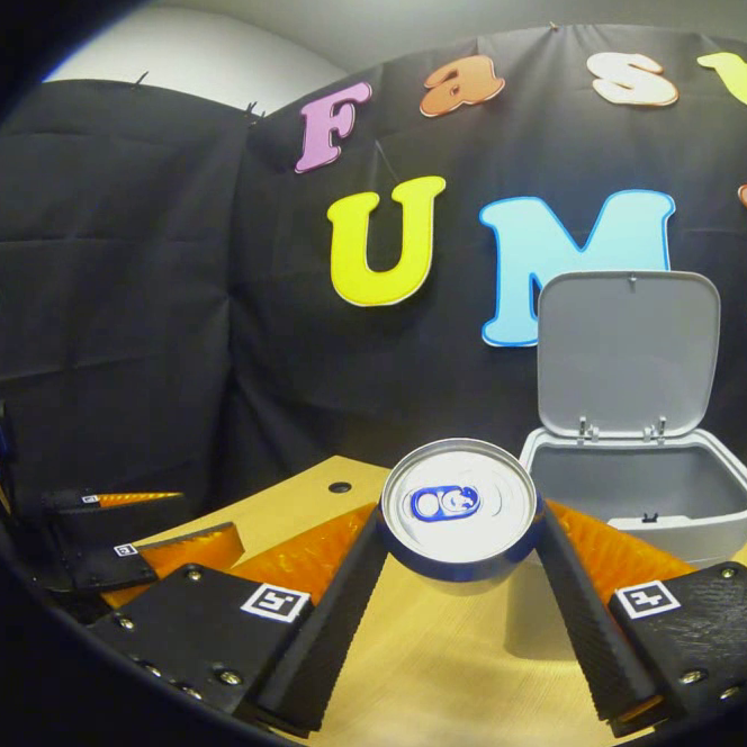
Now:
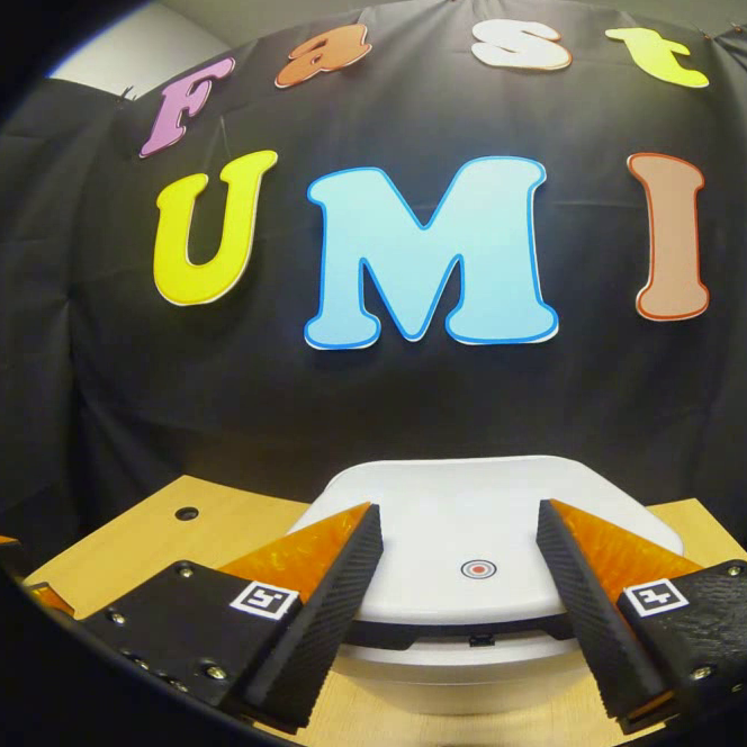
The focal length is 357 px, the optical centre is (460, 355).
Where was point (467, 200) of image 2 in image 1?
[614, 228]
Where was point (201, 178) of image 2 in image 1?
[372, 196]
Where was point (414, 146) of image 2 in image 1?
[564, 178]
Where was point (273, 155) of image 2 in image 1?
[442, 181]
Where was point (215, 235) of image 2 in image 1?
[394, 248]
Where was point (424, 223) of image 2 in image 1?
[581, 246]
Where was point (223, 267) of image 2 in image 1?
[405, 275]
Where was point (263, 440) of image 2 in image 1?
[429, 423]
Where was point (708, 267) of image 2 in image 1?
out of view
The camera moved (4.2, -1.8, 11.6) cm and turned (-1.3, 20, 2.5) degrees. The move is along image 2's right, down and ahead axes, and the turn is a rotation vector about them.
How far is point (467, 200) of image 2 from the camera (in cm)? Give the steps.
Match in image 1: (614, 228)
Lens distortion: too large to triangulate
Estimated depth ≈ 42.9 cm
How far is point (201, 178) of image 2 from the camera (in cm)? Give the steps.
Match in image 1: (372, 196)
Lens distortion: too large to triangulate
Estimated depth ≈ 44.9 cm
